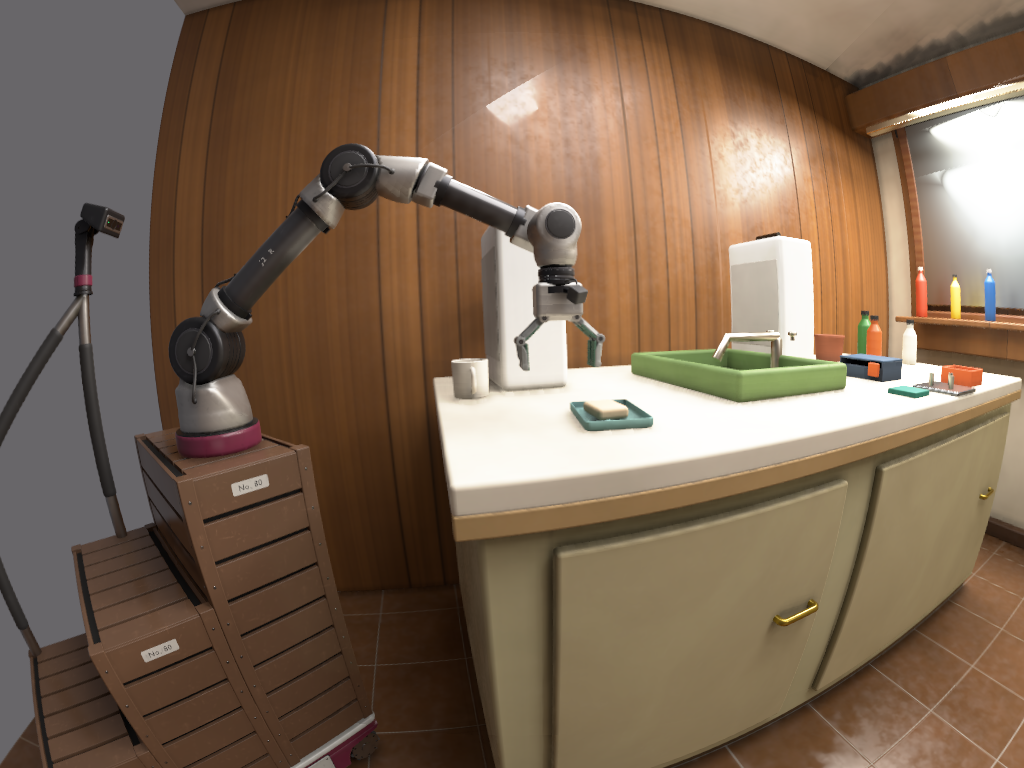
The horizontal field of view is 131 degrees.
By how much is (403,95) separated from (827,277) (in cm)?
218.2

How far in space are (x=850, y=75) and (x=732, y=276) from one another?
1947mm

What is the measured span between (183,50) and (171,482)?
191.0cm

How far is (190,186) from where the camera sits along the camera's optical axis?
51.10 inches

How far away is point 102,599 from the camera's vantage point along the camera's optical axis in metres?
0.510

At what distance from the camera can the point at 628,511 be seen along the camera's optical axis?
557mm

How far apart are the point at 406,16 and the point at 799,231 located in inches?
80.91

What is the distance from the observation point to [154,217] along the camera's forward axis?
1.280 meters

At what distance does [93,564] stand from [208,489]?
1.594 ft

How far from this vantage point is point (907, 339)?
1342mm

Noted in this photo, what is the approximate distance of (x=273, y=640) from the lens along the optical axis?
0.663m

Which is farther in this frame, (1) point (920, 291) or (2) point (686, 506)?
(1) point (920, 291)

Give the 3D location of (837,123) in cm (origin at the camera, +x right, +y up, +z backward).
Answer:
(189.8, 151.9, -180.9)

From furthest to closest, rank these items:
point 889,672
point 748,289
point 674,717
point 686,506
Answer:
point 748,289 → point 889,672 → point 674,717 → point 686,506

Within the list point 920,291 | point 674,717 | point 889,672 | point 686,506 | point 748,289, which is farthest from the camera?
point 920,291

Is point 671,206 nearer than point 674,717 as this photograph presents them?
No

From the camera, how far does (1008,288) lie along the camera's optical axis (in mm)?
1151

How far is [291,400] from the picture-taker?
1498mm

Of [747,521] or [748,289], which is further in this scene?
[748,289]

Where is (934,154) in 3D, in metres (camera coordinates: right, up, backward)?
(2.288, 1.243, -1.412)

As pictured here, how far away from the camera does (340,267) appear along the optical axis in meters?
1.471

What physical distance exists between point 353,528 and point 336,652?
857 mm

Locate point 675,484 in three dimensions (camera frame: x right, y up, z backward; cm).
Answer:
(22.1, -13.6, -56.8)
